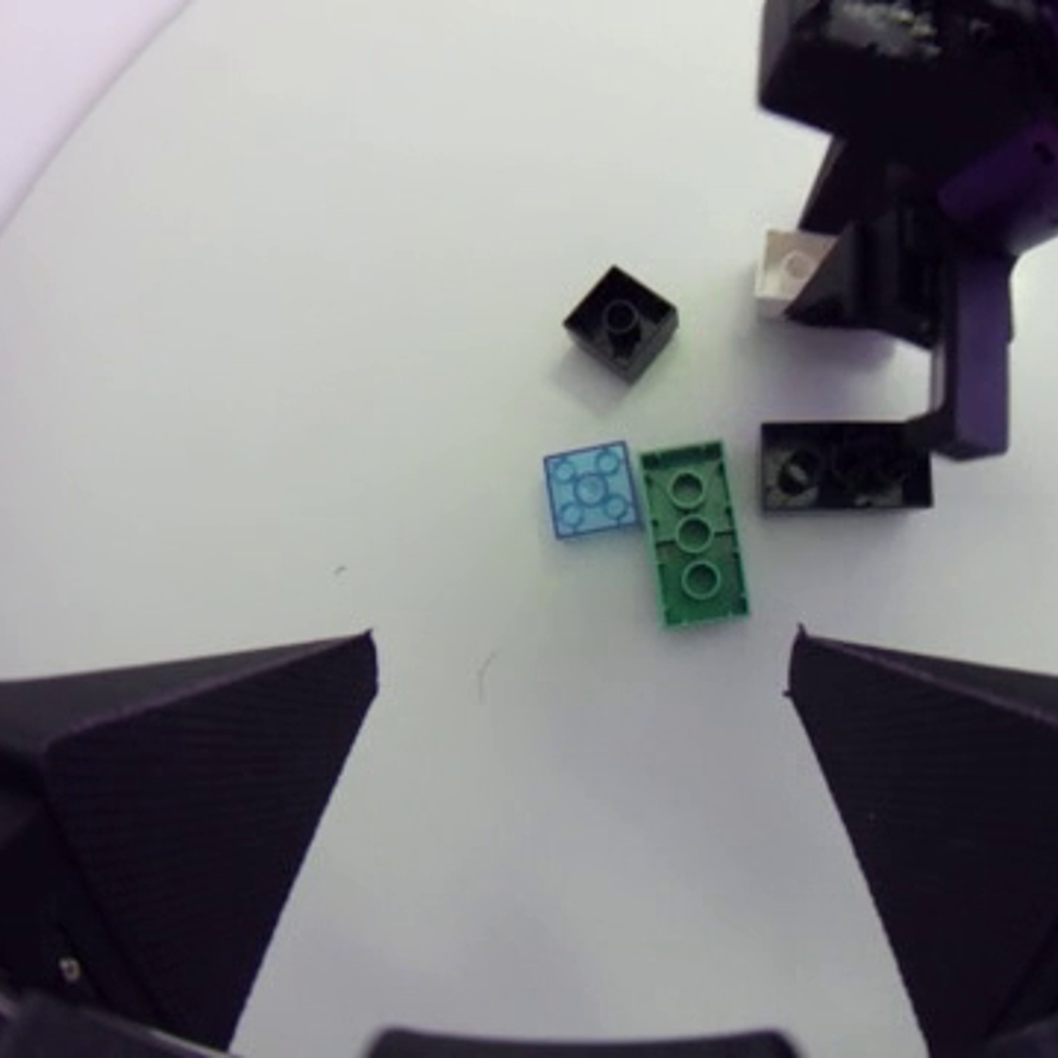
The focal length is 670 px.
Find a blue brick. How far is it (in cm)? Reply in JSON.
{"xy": [586, 492], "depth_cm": 24.1}
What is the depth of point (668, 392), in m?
0.26
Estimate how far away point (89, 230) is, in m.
0.36
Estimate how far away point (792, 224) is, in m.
0.26
